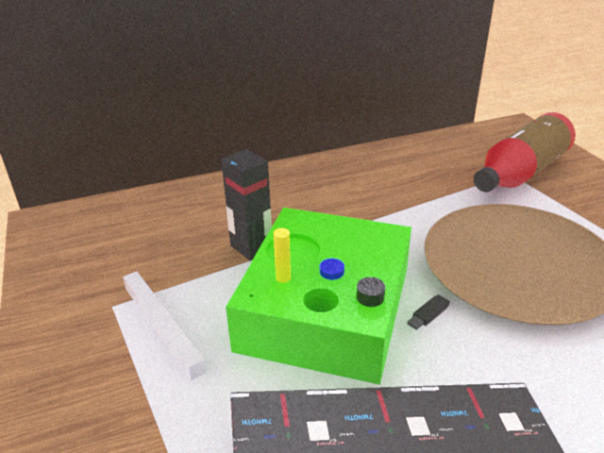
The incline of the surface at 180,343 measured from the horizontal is 0°.
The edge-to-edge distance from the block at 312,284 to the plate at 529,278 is 0.020 meters.
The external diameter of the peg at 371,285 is 0.025 meters.
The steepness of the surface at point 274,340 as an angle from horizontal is 90°.
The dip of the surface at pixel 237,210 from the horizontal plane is 90°.
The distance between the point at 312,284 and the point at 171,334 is 0.142 meters.
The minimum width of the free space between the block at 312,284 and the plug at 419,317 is 0.012 meters.
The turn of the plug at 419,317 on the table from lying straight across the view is 44°.
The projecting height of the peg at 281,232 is 0.053 meters.
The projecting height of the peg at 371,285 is 0.014 meters.
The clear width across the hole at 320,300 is 0.032 meters.
